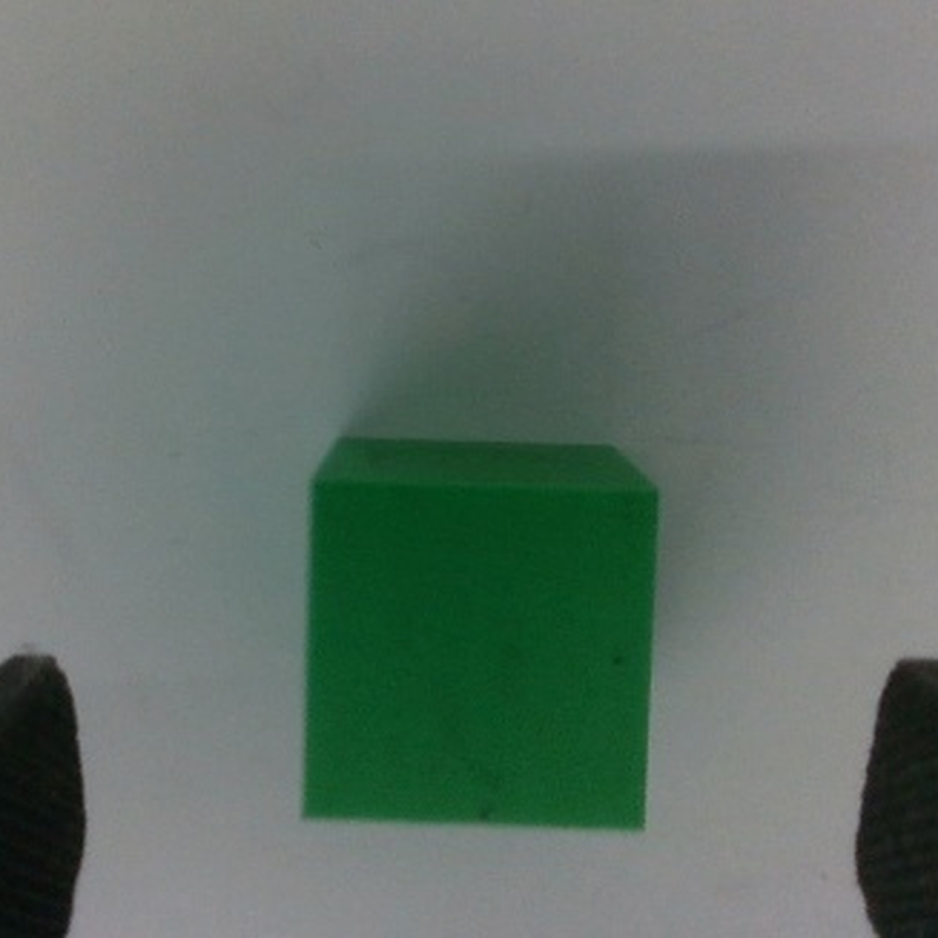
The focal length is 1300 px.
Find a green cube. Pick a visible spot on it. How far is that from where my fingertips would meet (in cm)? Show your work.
Where the fingertips would meet: pixel (468, 764), depth ≈ 11.9 cm
Green cube: pixel (483, 537), depth ≈ 18.0 cm
Ahead = object depth - fingertip depth = 18.0 - 11.9 = 6.1 cm
Right of the fingertips ≈ 0.5 cm
Down from the fingertips ≈ -1.5 cm
Distance = √(ahead² + right² + down²) = √(6.1² + 0.5² + (-1.5)²) = 6.3 cm
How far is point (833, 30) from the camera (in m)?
0.218
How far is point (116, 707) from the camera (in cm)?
23.4
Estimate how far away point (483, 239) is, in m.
0.223
